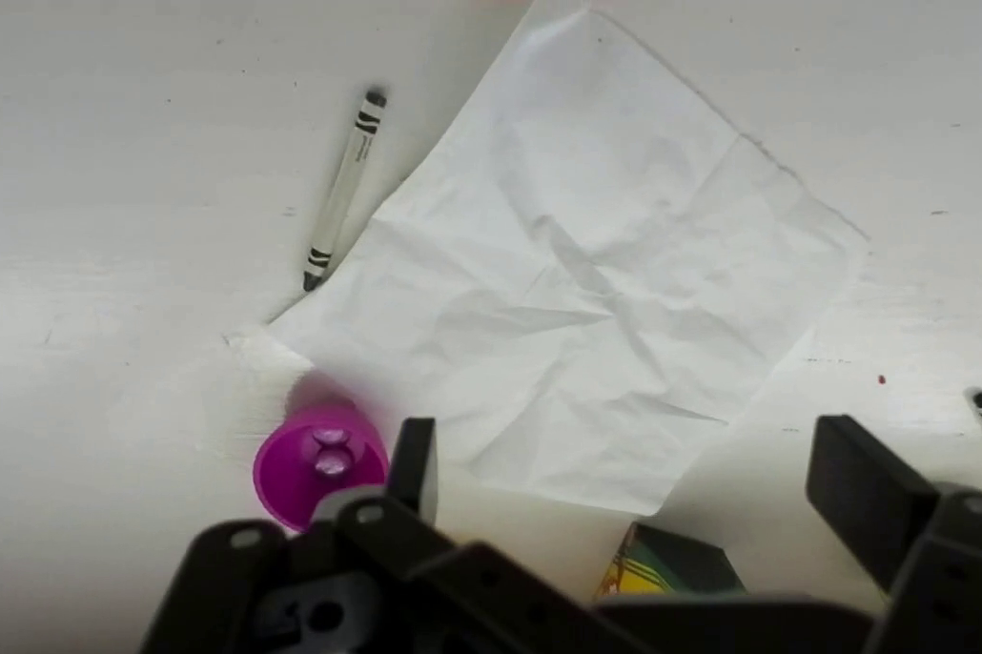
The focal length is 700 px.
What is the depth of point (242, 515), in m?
0.355
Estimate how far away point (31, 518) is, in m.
0.347
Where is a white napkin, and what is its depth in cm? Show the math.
Pixel: (599, 263)
Opposite edges: (423, 162), (734, 416)
Span in the image = √((734 − 423)² + (416 − 162)²) = 402 px
Real span ≈ 19.6 cm
Distance = focal length × real span / span in the image = 700 × 19.6 / 402 = 34.1 cm
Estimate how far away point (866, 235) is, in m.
0.322
